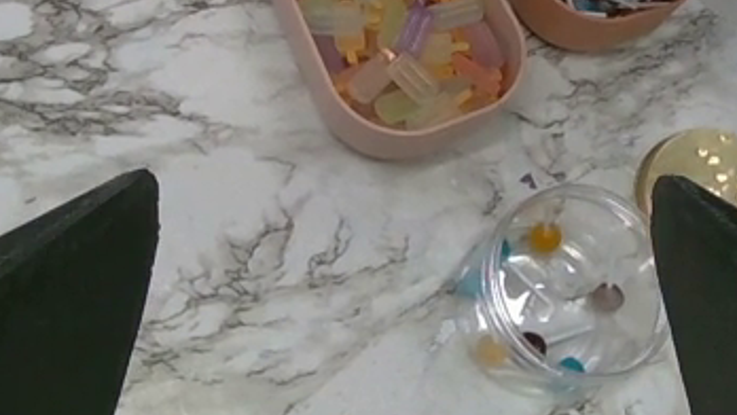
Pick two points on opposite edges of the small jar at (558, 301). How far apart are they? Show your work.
Physical span ≈ 9.5 cm
Edge pixels: (538, 194), (575, 391)
Span in the image = √((575 - 538)² + (391 - 194)²) = 200 px
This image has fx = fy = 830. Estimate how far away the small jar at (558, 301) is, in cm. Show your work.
Distance from the camera = focal length × physical span / span in the image = 830 × 9.5 / 200 = 39.4 cm
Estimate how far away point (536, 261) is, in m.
0.41
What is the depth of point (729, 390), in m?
0.11
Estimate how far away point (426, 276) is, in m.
0.39
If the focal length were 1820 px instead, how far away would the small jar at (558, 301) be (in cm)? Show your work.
Distance from the camera = focal length × physical span / span in the image = 1820 × 9.5 / 200 = 86.5 cm
